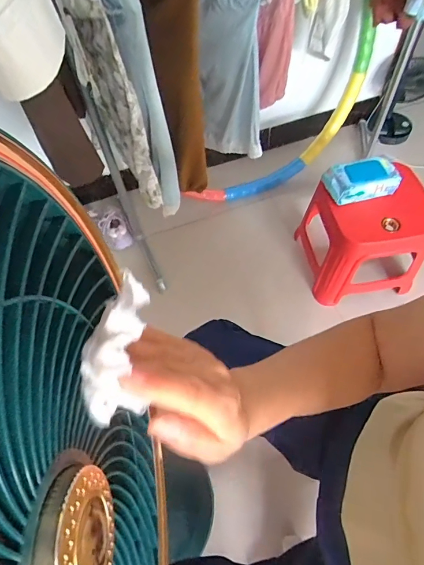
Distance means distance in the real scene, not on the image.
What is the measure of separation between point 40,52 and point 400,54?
3.805ft

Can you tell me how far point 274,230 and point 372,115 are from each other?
2.034ft

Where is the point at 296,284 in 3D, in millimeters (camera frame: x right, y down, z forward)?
(303, 7, 1304)

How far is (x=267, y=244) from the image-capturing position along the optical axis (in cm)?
133.2

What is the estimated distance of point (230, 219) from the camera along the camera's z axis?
132.4cm

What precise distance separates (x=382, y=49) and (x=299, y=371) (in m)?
1.233

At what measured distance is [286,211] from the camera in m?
1.334

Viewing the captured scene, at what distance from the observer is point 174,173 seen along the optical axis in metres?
0.831

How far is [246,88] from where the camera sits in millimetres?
793

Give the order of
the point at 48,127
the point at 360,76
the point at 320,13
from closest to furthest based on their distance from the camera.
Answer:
1. the point at 48,127
2. the point at 320,13
3. the point at 360,76

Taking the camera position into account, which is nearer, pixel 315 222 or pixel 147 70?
pixel 147 70

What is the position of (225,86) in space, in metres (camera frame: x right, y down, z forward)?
(0.030, -0.435, 0.811)

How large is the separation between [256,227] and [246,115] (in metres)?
0.505

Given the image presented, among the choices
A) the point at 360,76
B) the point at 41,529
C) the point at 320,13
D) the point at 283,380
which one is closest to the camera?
the point at 41,529

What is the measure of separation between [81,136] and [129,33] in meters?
0.174

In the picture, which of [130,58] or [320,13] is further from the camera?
[320,13]

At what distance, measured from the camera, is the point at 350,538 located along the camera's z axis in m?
0.400

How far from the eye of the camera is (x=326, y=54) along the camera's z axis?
0.907m

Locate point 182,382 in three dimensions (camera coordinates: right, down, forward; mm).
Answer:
(-15, 51, 188)

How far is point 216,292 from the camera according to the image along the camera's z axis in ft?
4.352

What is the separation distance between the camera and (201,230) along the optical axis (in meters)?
1.312

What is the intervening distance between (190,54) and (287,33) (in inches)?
7.48

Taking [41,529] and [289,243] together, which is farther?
[289,243]
